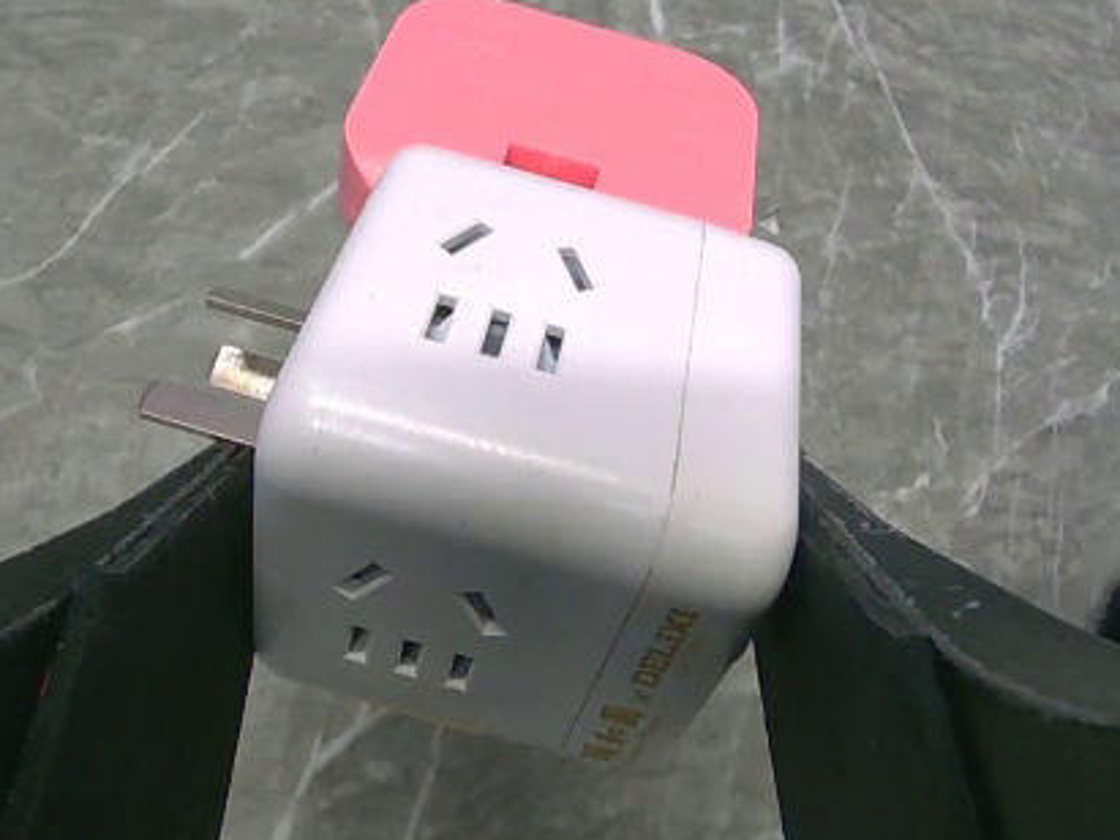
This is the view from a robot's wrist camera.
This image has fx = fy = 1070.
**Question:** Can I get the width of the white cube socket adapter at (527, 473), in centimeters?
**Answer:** 5.5cm

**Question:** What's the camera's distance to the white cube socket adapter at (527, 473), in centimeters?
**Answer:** 10.7cm

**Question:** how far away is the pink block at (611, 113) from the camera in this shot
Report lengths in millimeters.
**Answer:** 175mm

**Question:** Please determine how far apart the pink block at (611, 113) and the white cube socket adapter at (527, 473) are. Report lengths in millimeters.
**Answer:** 85mm

